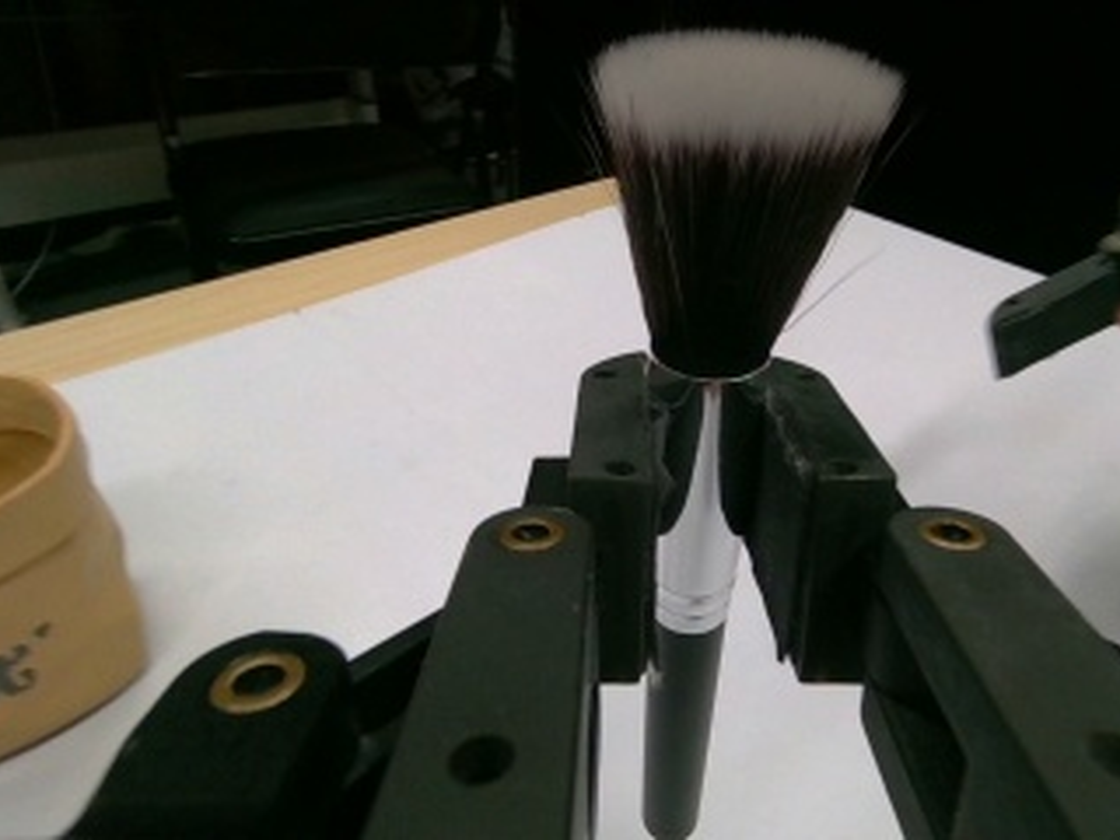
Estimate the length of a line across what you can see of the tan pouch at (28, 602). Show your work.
Real size ≈ 9.5 cm
Edges: (28, 379), (28, 747)
Size in the image = 747 − 379 = 368 px
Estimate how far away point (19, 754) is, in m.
0.198
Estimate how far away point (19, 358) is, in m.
0.364
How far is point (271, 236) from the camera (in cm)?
105.3
